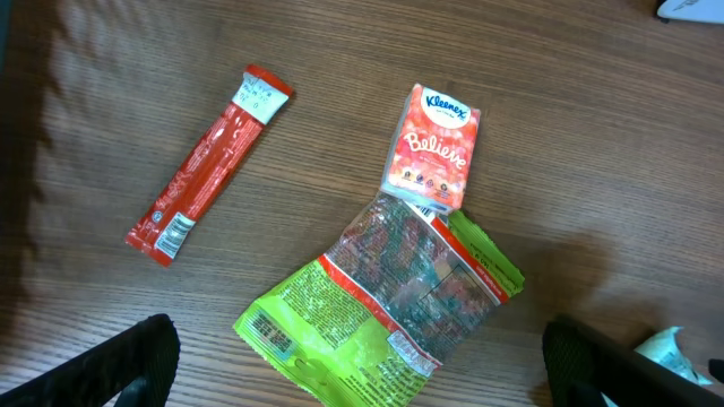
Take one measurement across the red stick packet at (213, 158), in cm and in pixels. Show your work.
Physical span: about 15.1 cm
Opposite edges: (146, 252), (273, 75)
Apparent span = sqrt((273 - 146)^2 + (252 - 75)^2) = 218 px
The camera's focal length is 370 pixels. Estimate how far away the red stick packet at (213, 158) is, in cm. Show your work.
Distance from the camera = focal length * physical span / apparent span = 370 * 15.1 / 218 = 25.6 cm
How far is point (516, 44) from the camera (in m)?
0.274
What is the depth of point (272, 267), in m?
0.270
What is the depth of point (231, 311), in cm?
27.0
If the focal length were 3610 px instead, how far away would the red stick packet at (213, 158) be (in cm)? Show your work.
Distance from the camera = focal length * physical span / apparent span = 3610 * 15.1 / 218 = 250.1 cm
